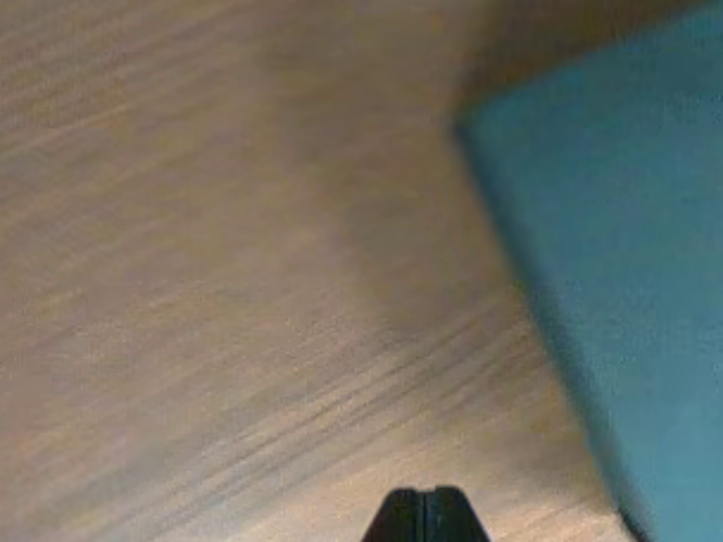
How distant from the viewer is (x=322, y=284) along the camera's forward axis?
0.33 meters

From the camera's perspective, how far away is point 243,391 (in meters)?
0.33

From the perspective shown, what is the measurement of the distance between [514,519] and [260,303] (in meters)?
0.14

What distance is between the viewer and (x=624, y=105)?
0.23 m

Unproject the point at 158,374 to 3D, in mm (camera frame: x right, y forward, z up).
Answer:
(-84, 333, -43)

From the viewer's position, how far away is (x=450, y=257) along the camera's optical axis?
32.3 centimetres

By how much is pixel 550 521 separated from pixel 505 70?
0.20 meters

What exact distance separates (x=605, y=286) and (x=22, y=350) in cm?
23.9

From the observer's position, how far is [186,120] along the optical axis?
322 mm

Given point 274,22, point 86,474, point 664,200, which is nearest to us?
point 664,200

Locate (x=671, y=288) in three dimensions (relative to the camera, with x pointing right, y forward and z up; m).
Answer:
(0.098, 0.237, -0.006)

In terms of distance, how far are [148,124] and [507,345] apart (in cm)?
17.5

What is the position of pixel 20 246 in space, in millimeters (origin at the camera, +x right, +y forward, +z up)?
(-139, 330, 11)

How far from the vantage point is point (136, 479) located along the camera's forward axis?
338mm

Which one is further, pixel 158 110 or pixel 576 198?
pixel 158 110

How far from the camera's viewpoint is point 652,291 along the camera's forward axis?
237 millimetres

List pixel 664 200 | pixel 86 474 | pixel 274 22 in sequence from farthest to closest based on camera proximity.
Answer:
pixel 86 474 → pixel 274 22 → pixel 664 200

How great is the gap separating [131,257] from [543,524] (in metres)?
0.21

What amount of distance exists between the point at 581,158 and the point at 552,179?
1.1 centimetres

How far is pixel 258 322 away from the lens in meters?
0.33

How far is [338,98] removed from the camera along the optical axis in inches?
12.55

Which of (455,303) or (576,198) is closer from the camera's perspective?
(576,198)

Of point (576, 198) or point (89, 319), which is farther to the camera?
point (89, 319)
